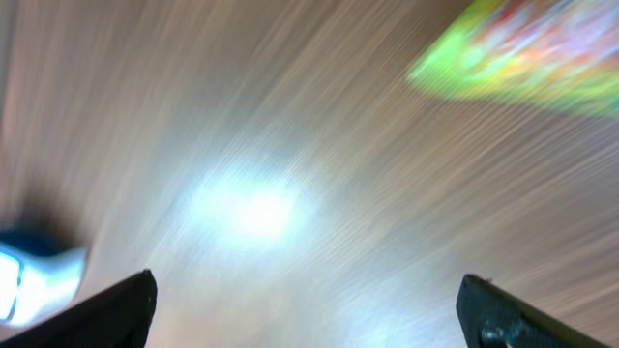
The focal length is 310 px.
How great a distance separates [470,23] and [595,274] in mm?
184

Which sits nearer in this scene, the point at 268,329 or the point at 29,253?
the point at 268,329

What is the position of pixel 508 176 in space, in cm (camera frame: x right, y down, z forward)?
(13.2, 0.2, 20.4)

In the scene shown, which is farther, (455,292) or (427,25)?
(455,292)

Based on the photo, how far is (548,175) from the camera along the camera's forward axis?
0.195 meters

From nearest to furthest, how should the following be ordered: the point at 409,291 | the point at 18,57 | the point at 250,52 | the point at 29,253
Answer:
the point at 250,52
the point at 409,291
the point at 18,57
the point at 29,253

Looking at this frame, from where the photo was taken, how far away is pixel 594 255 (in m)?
0.203

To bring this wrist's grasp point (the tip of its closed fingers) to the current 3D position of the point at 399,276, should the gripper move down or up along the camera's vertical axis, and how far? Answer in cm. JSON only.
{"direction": "down", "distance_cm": 5.2}

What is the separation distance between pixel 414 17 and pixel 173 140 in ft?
0.736

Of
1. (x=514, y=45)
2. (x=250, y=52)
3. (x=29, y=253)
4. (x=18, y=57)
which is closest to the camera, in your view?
(x=514, y=45)

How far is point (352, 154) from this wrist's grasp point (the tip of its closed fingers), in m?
0.153

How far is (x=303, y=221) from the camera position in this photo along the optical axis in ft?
0.902

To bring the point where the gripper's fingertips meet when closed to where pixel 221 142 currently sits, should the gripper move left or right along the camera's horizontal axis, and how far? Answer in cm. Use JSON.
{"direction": "left", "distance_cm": 7.4}

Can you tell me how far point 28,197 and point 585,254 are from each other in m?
0.596

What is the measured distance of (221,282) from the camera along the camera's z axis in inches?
13.55

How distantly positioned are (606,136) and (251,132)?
0.760ft

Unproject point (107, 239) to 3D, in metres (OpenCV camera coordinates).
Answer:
(-0.248, 0.083, 0.389)

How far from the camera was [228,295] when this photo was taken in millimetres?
348

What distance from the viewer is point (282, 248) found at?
0.967 ft

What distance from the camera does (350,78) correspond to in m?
0.216

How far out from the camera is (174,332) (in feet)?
1.372

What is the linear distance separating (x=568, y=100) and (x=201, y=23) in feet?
0.815

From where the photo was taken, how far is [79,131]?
1.089ft

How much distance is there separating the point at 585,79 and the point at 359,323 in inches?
9.96

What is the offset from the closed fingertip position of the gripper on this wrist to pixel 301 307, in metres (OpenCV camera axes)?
(-0.005, 0.101, 0.220)

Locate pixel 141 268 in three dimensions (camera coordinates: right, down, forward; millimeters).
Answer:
(-205, 118, 387)
